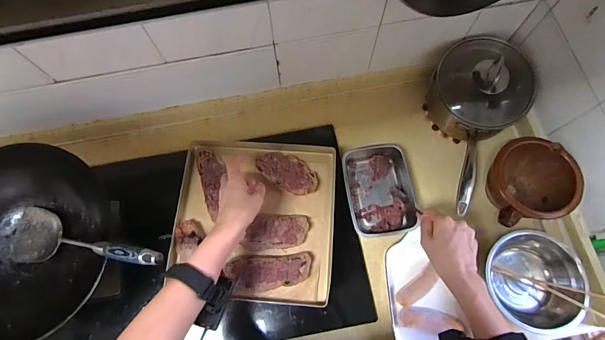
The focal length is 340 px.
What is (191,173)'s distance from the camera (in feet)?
2.126

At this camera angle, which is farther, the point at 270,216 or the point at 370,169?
the point at 370,169

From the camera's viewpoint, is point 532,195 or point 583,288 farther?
point 532,195

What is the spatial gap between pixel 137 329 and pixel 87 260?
1.043ft

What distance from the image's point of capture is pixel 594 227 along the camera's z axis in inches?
24.22

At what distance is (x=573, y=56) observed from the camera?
0.592 metres

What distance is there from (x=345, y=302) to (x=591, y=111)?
0.543 meters

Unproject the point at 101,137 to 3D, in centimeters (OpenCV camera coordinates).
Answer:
(-45.1, -7.4, 77.0)

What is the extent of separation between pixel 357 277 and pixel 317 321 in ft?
0.366

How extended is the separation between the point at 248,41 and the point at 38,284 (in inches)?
22.19

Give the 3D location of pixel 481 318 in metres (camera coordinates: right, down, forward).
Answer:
(0.225, 0.187, 0.431)

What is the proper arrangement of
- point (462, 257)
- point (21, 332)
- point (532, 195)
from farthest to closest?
point (532, 195)
point (21, 332)
point (462, 257)

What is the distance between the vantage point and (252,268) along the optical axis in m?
0.573

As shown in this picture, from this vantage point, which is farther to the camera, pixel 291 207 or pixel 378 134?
pixel 378 134

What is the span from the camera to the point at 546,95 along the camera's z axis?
2.181 ft

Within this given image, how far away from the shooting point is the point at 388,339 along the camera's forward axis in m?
0.636

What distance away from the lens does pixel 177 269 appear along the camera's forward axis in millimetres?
432

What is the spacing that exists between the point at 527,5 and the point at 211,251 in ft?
2.370

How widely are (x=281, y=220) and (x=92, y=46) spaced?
0.427m

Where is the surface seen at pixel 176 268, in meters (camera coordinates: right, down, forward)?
(-0.159, 0.124, 0.433)

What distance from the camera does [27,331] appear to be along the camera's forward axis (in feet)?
1.832

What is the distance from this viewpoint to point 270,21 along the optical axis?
56.5 cm

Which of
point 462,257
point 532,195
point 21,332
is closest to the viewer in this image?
point 462,257
